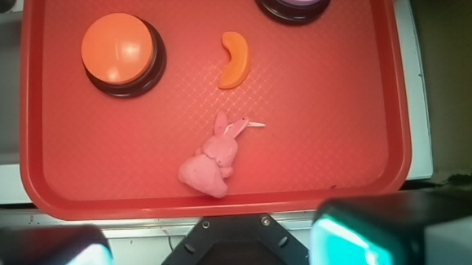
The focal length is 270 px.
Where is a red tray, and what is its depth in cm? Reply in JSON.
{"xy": [334, 148], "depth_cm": 28.7}
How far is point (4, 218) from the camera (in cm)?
29.0
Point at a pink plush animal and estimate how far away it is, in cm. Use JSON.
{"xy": [213, 162], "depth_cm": 25.3}
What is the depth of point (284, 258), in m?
0.263
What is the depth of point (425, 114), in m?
0.296
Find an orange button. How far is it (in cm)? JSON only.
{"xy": [116, 48], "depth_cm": 25.0}
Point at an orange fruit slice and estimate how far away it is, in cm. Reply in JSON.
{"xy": [236, 62], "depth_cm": 27.3}
